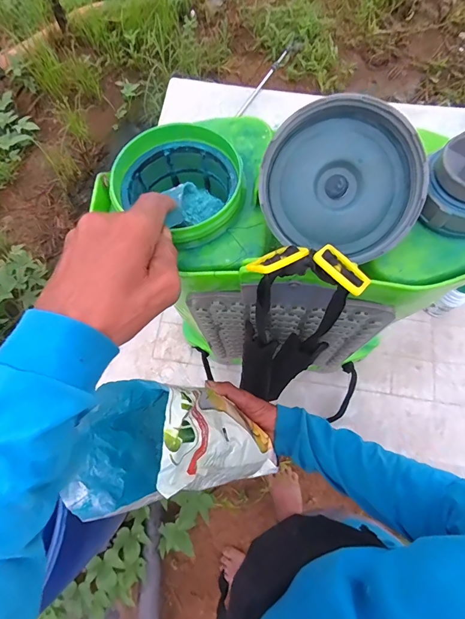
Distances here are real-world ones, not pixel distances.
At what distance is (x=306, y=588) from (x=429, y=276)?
0.35m

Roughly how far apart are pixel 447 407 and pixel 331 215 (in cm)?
55.3

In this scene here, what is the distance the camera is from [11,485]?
18.3cm

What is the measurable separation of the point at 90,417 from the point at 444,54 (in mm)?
2451

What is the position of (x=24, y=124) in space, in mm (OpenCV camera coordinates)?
(-1003, -893, 1736)

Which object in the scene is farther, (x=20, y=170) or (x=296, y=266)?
(x=20, y=170)

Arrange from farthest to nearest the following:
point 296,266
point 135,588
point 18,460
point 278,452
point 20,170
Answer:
point 20,170
point 135,588
point 278,452
point 296,266
point 18,460

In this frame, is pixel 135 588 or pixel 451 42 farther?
pixel 451 42

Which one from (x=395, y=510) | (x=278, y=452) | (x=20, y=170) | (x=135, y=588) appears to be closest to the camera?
(x=395, y=510)

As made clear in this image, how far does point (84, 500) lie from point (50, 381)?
0.20m

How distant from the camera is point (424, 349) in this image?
2.371ft

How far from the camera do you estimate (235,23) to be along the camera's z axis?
183.0cm

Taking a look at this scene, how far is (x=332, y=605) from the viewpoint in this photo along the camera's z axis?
29.9 cm

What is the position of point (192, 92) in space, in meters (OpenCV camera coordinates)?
(-0.106, -0.570, 0.943)

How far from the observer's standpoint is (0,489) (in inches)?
7.12

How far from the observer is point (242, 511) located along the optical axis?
120.2 centimetres

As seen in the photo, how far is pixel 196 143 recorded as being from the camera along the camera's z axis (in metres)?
0.35

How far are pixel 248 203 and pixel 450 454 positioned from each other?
607 millimetres

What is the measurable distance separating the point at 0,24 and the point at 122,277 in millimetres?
2469

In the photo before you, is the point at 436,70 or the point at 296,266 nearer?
the point at 296,266

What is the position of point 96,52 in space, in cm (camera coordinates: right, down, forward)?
(-72.6, -137.4, 192.3)

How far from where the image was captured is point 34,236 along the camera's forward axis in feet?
5.24

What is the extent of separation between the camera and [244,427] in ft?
1.40
